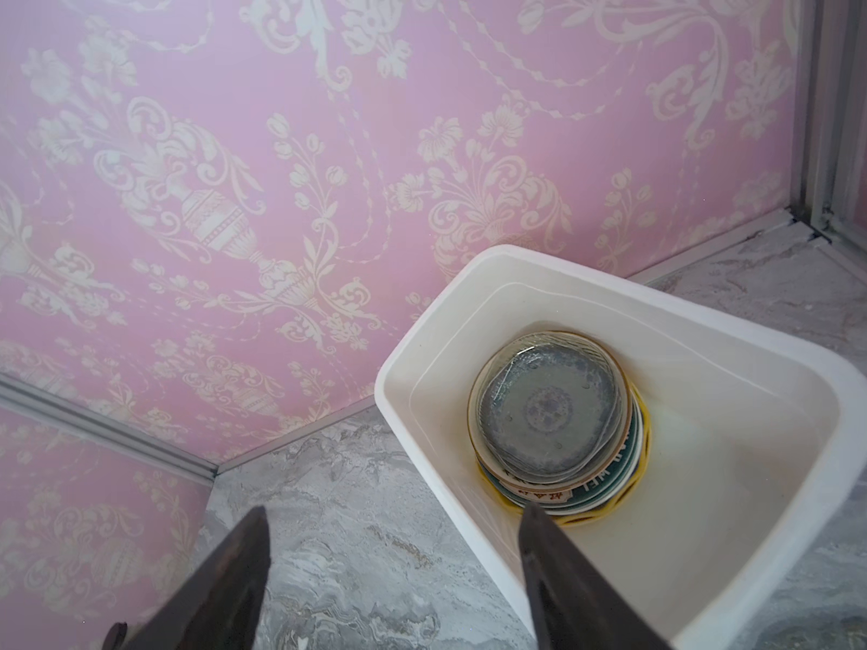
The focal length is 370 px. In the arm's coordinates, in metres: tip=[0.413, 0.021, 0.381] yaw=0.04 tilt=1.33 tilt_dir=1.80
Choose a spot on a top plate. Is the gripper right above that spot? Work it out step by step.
Top plate: at (550, 418)
Spot straight below the gripper: below the picture
Offset right in the picture ≈ -0.015 m
Offset up in the picture ≈ 0.185 m
Picture right, in the arm's axes = (cos(yaw), sin(yaw)) = (cos(0.04), sin(0.04)) = (0.999, 0.040)
Picture up, in the arm's axes = (-sin(yaw), cos(yaw)) = (-0.040, 0.999)
Move = offset right × picture right + offset up × picture up = -0.015 × (0.999, 0.040) + 0.185 × (-0.040, 0.999) = (-0.022, 0.184) m
Goal = tip + move = (0.413, 0.021) + (-0.022, 0.184) = (0.391, 0.205) m
Length of the move = √((-0.022)² + 0.184²) = 0.185 m
Lined up (within 0.02 m)? 0.185 ≥ 0.02, so no
